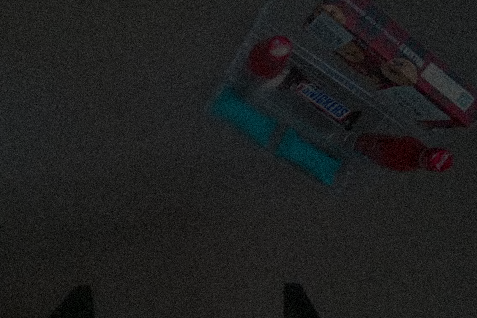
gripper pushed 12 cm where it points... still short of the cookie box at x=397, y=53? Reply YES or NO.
YES

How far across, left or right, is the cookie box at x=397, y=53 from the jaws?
23.1 cm right

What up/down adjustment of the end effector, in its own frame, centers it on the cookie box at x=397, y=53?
16.8 cm up

